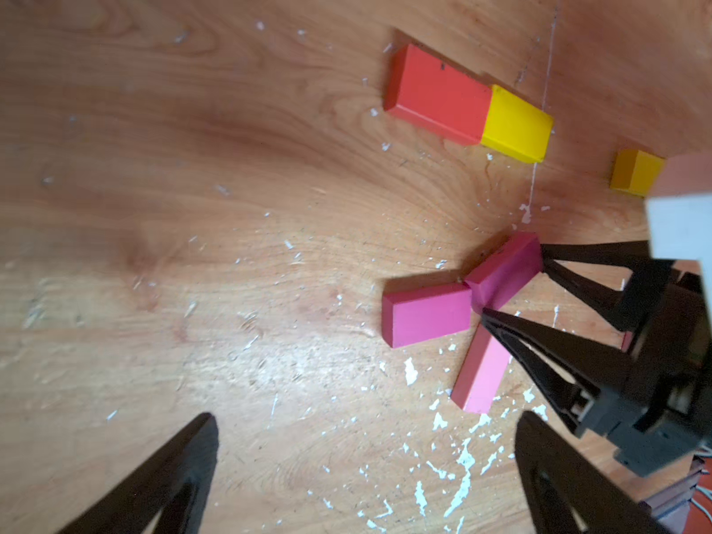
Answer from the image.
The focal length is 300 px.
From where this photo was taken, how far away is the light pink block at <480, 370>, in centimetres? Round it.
Maybe 22cm.
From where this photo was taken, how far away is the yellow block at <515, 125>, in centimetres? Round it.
Maybe 18cm.
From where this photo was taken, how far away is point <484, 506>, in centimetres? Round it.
Maybe 28cm.
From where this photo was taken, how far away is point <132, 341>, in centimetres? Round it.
Maybe 14cm.
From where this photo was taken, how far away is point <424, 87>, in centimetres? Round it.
Maybe 15cm.
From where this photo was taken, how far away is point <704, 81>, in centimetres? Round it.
Maybe 28cm.
